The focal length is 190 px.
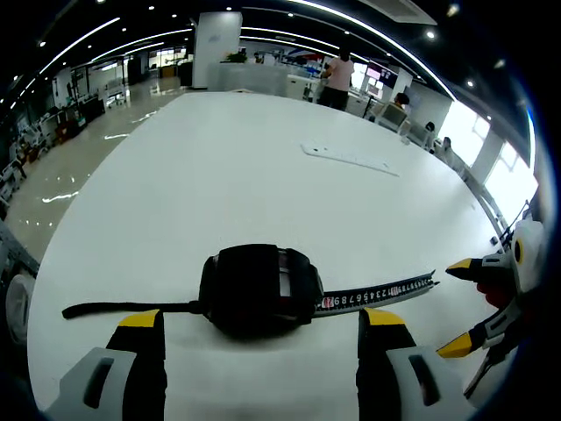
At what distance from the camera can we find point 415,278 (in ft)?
0.641

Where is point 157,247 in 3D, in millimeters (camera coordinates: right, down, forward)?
(-127, 29, 185)

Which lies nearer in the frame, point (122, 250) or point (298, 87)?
point (122, 250)

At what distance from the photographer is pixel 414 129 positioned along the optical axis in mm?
2389

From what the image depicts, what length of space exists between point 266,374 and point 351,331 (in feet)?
0.318

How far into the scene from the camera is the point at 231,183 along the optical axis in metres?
0.273

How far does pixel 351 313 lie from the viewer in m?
0.171

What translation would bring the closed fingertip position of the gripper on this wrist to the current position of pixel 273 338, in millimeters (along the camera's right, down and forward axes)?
(1, 48, 32)

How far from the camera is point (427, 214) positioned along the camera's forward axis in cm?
33.6

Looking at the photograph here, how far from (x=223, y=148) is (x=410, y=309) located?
417 mm

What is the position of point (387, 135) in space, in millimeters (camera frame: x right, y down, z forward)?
(613, -451, 743)

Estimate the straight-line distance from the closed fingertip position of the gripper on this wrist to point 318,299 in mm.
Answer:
31

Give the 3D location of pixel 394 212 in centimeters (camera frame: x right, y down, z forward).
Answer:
(24.5, -1.9, 30.3)

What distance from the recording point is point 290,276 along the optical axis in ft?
0.344

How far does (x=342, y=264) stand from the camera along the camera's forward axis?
0.211 m

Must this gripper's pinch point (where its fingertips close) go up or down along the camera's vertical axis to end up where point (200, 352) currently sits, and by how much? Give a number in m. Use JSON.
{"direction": "down", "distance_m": 0.056}

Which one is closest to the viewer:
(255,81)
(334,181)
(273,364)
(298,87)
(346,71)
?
(273,364)

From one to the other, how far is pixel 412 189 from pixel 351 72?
2.709 m

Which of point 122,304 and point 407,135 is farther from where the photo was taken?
point 407,135

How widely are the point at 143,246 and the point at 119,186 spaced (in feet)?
0.474

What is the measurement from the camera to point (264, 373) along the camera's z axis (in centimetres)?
12.4

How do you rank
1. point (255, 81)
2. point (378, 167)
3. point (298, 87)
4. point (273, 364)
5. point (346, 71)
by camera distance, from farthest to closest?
point (298, 87) > point (346, 71) > point (255, 81) > point (378, 167) > point (273, 364)

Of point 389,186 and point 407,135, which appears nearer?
point 389,186

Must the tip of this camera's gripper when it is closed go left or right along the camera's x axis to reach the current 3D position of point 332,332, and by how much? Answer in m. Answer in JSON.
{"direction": "right", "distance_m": 0.061}

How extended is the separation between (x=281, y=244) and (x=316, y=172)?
0.183 m

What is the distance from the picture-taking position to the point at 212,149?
330 mm

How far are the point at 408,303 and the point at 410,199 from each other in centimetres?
28.8
